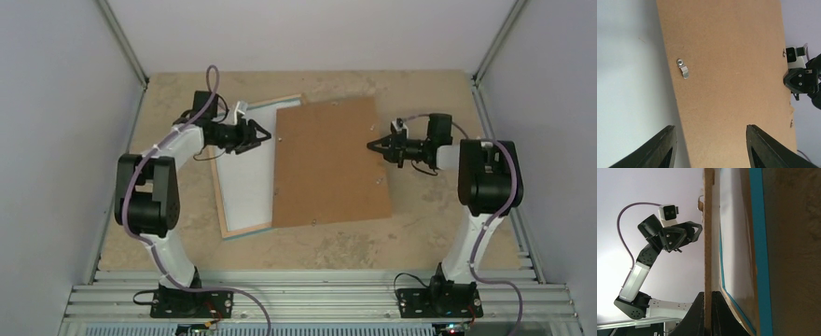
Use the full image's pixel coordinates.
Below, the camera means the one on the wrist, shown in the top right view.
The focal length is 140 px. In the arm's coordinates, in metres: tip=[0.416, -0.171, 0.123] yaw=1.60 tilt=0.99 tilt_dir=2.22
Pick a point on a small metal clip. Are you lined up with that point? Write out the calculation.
Small metal clip: pixel (683, 68)
Spot straight below the gripper: (643, 117)
Gap right in the image ≈ 0.011 m
Gap up in the image ≈ 0.052 m
Image right, in the arm's axes = (cos(yaw), sin(yaw)) = (cos(1.60), sin(1.60)) = (-0.029, 1.000)
Image up, in the arm's axes = (-sin(yaw), cos(yaw)) = (-1.000, -0.029)
Move = gap right × image right + gap up × image up = 0.011 × (-0.029, 1.000) + 0.052 × (-1.000, -0.029) = (-0.052, 0.009) m
New position = tip + move = (0.416, -0.171) + (-0.052, 0.009) = (0.364, -0.162) m
Distance to move = √((-0.052)² + 0.009²) = 0.053 m
Lined up (within 0.02 m)? 0.053 ≥ 0.02, so no
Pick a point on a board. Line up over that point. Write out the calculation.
Board: pixel (730, 69)
Spot straight below the gripper: (643, 117)
Gap right in the image ≈ 0.086 m
Gap up in the image ≈ 0.059 m
Image right, in the arm's axes = (cos(yaw), sin(yaw)) = (cos(1.60), sin(1.60)) = (-0.029, 1.000)
Image up, in the arm's axes = (-sin(yaw), cos(yaw)) = (-1.000, -0.029)
Move = gap right × image right + gap up × image up = 0.086 × (-0.029, 1.000) + 0.059 × (-1.000, -0.029) = (-0.061, 0.084) m
New position = tip + move = (0.416, -0.171) + (-0.061, 0.084) = (0.355, -0.087) m
Distance to move = √((-0.061)² + 0.084²) = 0.104 m
Lined up to begin with (within 0.02 m)? 0.104 ≥ 0.02, so no
